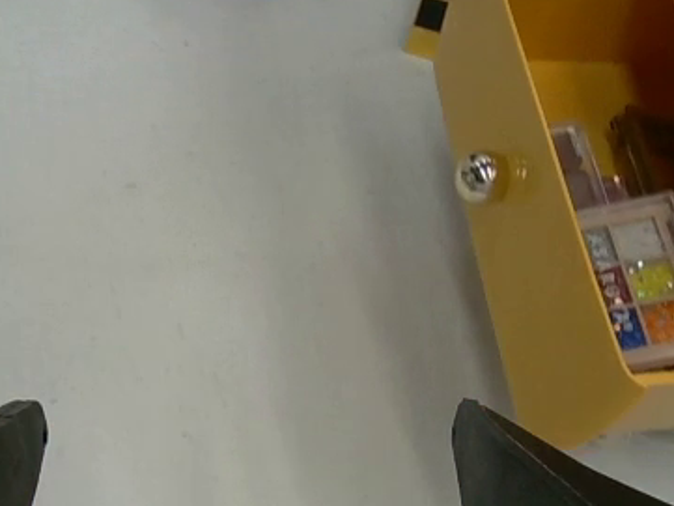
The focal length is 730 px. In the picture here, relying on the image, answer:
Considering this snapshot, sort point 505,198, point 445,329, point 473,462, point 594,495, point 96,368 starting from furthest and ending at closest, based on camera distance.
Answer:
point 445,329 > point 96,368 > point 505,198 > point 473,462 > point 594,495

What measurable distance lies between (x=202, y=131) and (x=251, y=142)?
33mm

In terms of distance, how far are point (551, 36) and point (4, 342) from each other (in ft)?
1.09

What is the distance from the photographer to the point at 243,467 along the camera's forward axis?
1.219ft

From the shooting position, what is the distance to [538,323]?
29.8 cm

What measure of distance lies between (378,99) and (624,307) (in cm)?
26.6

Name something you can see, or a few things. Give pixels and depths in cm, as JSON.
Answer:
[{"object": "bright-panned rectangular palette", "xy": [652, 281], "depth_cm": 31.1}, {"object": "pulled-out yellow drawer", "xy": [505, 256], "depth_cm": 32.5}]

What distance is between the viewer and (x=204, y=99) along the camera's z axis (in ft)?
1.64

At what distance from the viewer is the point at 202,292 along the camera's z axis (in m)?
0.42

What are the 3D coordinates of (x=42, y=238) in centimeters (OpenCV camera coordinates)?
(-17.5, -0.9, 42.5)

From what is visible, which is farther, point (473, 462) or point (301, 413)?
point (301, 413)

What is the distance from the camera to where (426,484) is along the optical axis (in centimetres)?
38.3

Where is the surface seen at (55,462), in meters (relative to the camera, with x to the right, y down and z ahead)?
(-0.145, 0.107, 0.357)

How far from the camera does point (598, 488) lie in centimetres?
9.8

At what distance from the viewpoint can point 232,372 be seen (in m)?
0.40

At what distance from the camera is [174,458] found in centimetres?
36.8

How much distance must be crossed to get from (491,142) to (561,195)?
6.2 centimetres

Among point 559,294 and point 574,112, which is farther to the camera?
point 574,112
